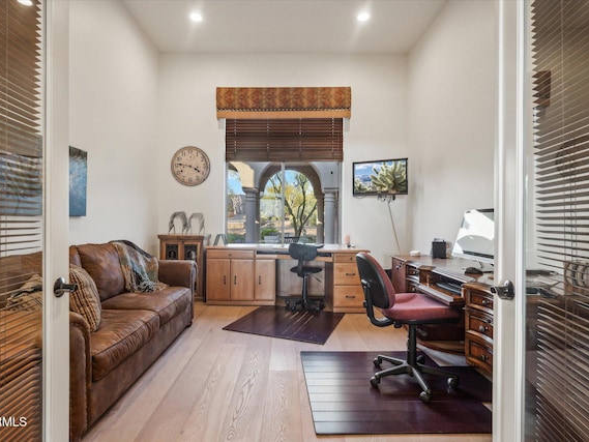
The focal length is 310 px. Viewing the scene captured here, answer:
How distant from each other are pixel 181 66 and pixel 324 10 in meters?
2.20

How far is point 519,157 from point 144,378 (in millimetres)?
2604

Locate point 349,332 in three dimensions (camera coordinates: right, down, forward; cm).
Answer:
(58, 119, 334)

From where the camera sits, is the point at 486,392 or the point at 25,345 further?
the point at 486,392

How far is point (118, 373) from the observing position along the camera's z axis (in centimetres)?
190

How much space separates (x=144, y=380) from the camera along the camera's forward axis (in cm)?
223

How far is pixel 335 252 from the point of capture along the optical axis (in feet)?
13.5

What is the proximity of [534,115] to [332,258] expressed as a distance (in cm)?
316

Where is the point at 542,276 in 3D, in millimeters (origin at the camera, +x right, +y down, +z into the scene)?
(827, 186, 1073)

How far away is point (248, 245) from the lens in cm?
447

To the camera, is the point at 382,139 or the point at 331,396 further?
the point at 382,139

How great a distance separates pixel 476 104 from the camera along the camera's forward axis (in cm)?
294

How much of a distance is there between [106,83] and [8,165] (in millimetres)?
2766

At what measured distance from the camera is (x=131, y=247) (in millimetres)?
3282

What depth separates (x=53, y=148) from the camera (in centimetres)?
109

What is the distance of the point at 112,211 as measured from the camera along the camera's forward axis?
3.31m

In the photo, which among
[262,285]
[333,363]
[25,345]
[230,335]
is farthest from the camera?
[262,285]

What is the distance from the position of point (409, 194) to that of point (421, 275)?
197 cm

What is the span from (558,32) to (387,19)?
135 inches

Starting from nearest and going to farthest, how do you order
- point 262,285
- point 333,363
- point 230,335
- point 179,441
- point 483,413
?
point 179,441
point 483,413
point 333,363
point 230,335
point 262,285

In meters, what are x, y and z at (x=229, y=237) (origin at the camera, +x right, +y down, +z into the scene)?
(-1.03, 0.26, 4.84)

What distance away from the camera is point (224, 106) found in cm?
452

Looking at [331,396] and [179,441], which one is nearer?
[179,441]
